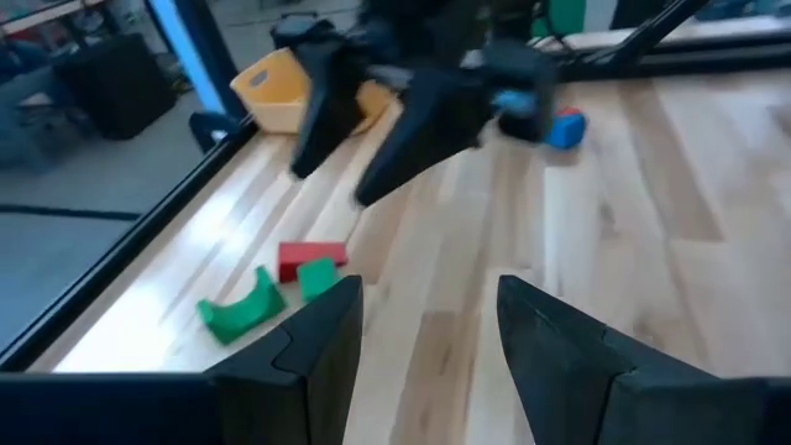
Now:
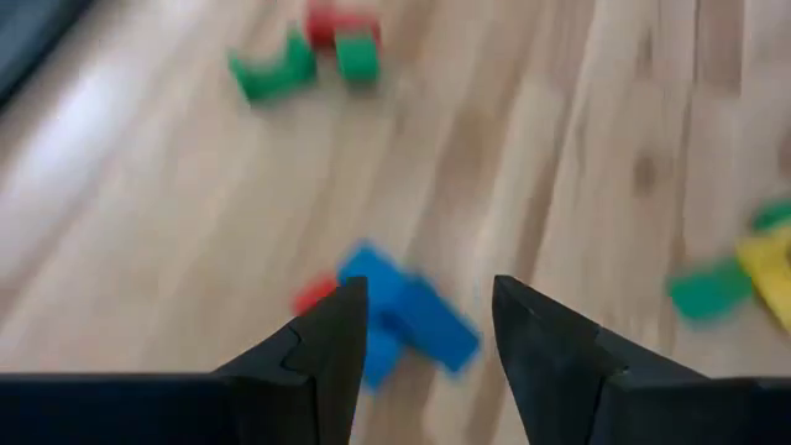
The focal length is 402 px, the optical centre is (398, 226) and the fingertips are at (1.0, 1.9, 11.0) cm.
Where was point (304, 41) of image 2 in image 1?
[273, 277]
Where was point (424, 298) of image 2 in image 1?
out of view
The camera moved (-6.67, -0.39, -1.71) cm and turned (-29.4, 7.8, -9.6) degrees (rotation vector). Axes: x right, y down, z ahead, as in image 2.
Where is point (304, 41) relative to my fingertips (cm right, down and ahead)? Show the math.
Same point in image 1: (273, 277)
Lens distortion: small
Corrected for the turn = (273, 277) rotated by (29.4, -7.8, 9.6) degrees = (206, 28)
Parallax in x = 206 - 304 = -98 px
Pixels from centre = 206 - 398 = -192 px
Depth = (focal length · move right - pixels from centre · move ahead) / parallax = (402 · (-6.67) - (-192) · (-1.71)) / (-98) = (-2681.34 - 328.32) / (-98) = -3009.66 / (-98) = 30.7 cm
Right of the camera = (x - centre x) · depth / focal length = (304 - 398) · 30.7 / 402 = -7.2 cm
Down from the camera = (y - centre y) · depth / focal length = (41 - 226) · 30.7 / 402 = -14.1 cm
Offset = (right, down, depth) - fingertips = (-7.2, -14.1, 30.7) - (1.0, 1.9, 11.0) = (-8.2, -16.0, 19.7) cm
Between the fingers? no
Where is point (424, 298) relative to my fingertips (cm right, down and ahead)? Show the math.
Same point in image 1: out of view, so can't triangulate
Depth by eye ≈ 24.6 cm
Right of the camera = (x - centre x) · depth / focal length = (424 - 398) · 24.6 / 402 = 1.6 cm
Down from the camera = (y - centre y) · depth / focal length = (298 - 226) · 24.6 / 402 = 4.4 cm
Offset = (right, down, depth) - fingertips = (1.6, 4.4, 24.6) - (1.0, 1.9, 11.0) = (0.6, 2.5, 13.6) cm
Between the fingers? no
